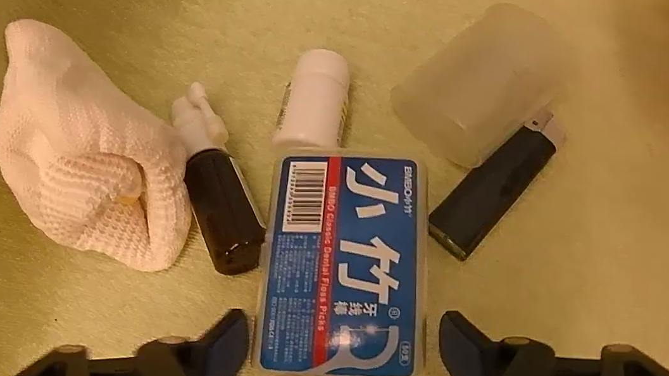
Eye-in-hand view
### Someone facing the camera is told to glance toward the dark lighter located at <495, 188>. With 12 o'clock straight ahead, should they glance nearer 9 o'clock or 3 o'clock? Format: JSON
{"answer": "9 o'clock"}

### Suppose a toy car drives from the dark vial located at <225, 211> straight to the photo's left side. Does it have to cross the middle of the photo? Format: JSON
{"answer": "no"}

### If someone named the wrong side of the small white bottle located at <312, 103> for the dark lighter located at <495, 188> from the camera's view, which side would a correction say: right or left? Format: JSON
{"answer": "right"}

